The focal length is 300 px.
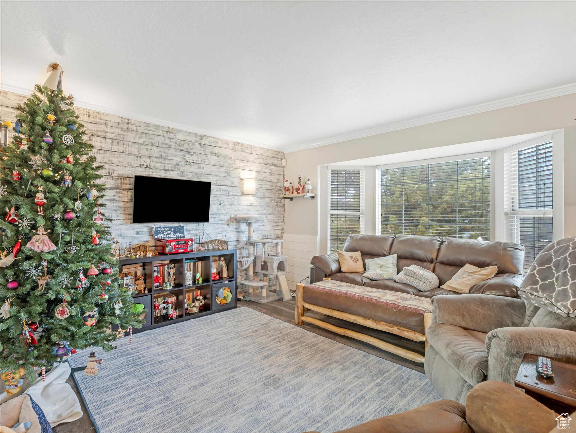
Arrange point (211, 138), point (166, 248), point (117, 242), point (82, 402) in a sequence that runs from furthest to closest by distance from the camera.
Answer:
point (211, 138), point (166, 248), point (117, 242), point (82, 402)

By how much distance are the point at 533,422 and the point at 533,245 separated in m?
3.08

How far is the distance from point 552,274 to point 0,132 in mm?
4265

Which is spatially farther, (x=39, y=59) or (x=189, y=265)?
(x=189, y=265)

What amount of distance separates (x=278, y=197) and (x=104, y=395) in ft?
12.2

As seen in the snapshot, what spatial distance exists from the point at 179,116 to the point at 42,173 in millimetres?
1825

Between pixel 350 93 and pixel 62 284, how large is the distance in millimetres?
2879

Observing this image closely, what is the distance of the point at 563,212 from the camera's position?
2807mm

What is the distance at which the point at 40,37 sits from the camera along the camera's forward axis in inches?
80.0

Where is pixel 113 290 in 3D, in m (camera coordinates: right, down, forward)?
(-1.38, 0.59, 2.38)

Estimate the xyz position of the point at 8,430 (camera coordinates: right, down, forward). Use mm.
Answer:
(-1385, 1059, 1498)

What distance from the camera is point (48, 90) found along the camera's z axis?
2.17m

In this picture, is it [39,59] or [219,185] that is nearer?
[39,59]

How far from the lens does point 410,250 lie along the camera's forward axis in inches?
147

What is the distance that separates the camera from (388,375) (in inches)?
92.5

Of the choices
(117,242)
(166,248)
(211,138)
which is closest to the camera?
(117,242)

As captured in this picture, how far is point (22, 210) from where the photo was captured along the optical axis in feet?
6.42

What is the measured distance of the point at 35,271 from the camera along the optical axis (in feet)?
6.66

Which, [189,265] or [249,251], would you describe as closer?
[189,265]

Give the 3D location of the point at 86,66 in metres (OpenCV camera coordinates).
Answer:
(-1.61, -1.20, 2.41)

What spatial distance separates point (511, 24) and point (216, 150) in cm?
350

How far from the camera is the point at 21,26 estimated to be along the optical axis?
6.28 feet

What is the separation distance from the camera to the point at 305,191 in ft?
16.2
